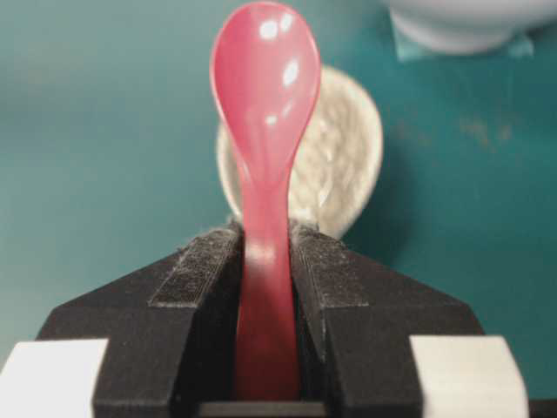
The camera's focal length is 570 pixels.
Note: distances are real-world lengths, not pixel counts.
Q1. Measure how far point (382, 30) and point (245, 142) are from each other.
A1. 17.1 cm

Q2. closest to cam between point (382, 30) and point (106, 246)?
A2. point (106, 246)

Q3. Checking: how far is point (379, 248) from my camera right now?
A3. 22.2 cm

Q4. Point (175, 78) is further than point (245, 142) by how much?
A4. 12.2 cm

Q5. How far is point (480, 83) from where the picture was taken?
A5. 27.3 cm

